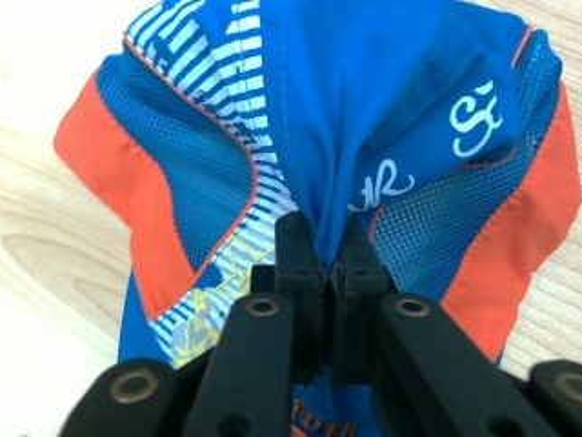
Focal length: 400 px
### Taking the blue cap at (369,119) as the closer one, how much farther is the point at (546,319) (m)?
0.071 m

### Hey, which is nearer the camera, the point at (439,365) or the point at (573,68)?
the point at (439,365)

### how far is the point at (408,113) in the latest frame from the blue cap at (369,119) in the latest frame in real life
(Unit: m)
0.015 m

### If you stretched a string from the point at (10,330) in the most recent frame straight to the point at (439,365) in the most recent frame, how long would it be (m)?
0.188 m

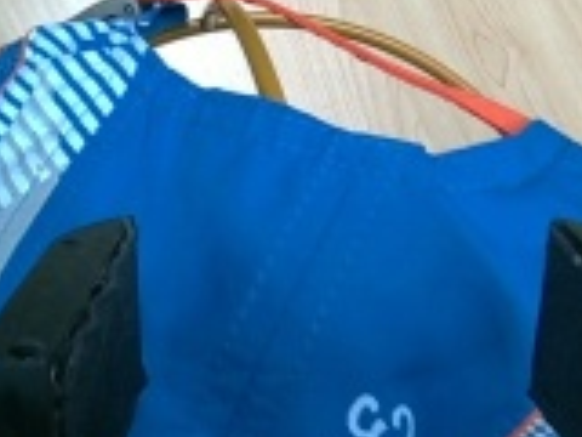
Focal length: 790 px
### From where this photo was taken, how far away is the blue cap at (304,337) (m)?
0.116 m

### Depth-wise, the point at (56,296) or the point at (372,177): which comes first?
the point at (56,296)

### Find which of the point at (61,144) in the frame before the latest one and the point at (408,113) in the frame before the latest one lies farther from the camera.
the point at (61,144) in the frame before the latest one

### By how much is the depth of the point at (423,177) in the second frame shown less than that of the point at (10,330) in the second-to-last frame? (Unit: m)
0.048 m

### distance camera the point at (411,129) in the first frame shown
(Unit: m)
0.109 m

